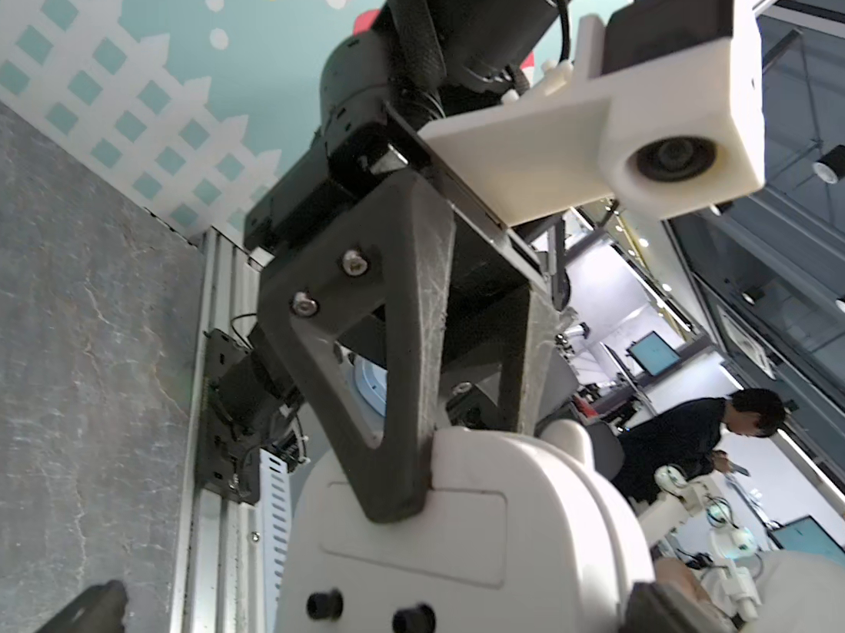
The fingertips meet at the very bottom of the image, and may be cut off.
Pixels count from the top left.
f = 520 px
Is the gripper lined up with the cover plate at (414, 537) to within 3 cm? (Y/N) Y
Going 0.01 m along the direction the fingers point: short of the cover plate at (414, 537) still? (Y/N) Y
